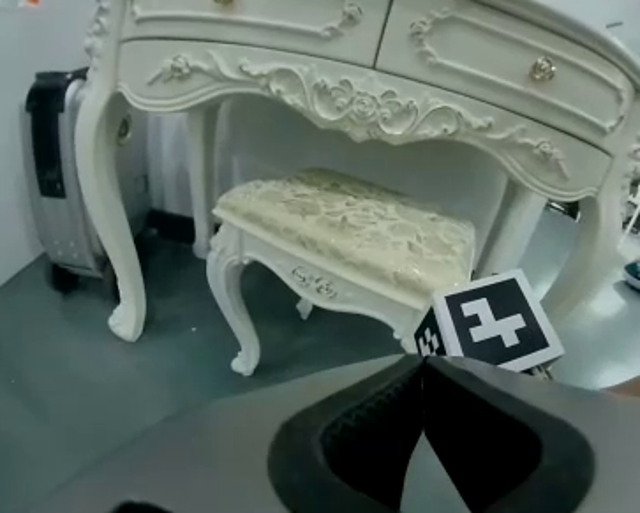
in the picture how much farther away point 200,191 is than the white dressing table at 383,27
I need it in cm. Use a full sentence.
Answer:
Taking the white dressing table at 383,27 as the reference, point 200,191 is farther away by 54.3 cm.
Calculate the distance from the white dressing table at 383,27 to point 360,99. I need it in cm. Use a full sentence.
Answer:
Taking depth into account, the white dressing table at 383,27 and point 360,99 are 9.5 cm apart.
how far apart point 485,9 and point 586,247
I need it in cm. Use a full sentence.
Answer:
From point 485,9 to point 586,247 it is 41.9 cm.
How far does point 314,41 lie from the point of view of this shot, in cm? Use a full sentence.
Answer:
The camera's distance to point 314,41 comes out to 27.0 cm.
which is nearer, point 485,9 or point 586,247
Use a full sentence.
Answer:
Checking point 485,9 against point 586,247, the one with less depth is point 485,9.
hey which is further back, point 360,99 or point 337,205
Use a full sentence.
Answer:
For point 360,99 versus point 337,205, the deeper object is point 337,205.
